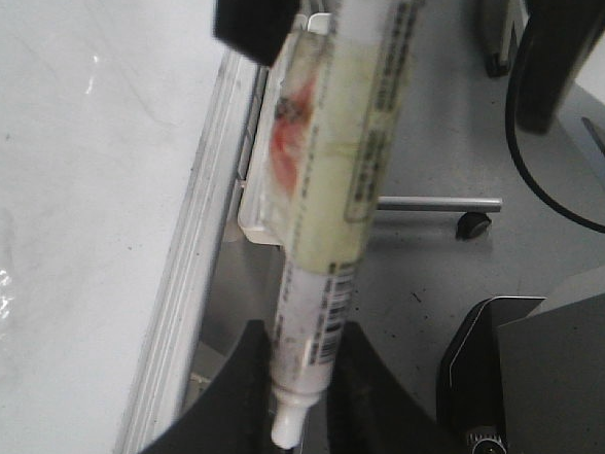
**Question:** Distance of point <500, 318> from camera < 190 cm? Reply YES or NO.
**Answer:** YES

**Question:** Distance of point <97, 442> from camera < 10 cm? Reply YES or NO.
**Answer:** NO

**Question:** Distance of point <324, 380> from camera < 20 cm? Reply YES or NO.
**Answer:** YES

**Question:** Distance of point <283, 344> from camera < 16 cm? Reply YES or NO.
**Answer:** YES

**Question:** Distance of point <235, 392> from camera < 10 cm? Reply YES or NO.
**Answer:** YES

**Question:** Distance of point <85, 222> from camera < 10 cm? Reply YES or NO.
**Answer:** NO

